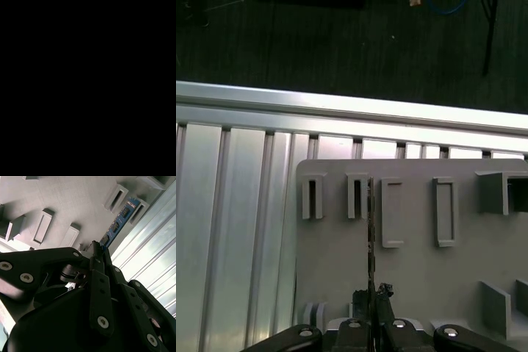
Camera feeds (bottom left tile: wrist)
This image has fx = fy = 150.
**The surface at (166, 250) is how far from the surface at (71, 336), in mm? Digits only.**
255

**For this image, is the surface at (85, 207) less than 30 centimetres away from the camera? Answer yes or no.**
yes

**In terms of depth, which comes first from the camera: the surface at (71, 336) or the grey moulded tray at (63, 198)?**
surface at (71, 336)

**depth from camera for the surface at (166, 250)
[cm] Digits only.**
26.1

